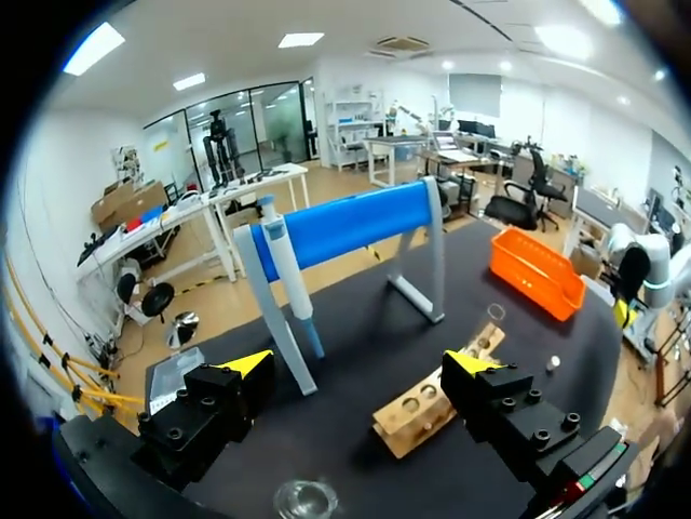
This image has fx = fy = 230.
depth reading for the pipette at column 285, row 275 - 0.24 m
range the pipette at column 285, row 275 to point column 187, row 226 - 3.85 m
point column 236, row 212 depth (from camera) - 2.74 m
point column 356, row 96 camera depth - 3.67 m
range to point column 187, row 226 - 2.91 m
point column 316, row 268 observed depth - 1.87 m
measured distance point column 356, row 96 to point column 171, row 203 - 4.04 m
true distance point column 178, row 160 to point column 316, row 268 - 4.85 m
